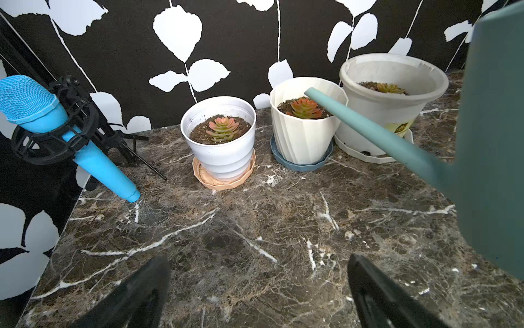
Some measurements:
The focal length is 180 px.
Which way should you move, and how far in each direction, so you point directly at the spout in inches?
right: 5.9 inches, up: 0.3 inches
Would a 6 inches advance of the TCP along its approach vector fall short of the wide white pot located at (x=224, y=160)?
yes
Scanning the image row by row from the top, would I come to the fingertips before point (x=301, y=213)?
no
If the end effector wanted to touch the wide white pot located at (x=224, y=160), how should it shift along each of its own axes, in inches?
left: 2.1 inches, down: 2.0 inches, forward: 8.3 inches
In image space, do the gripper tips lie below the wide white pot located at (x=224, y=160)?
yes
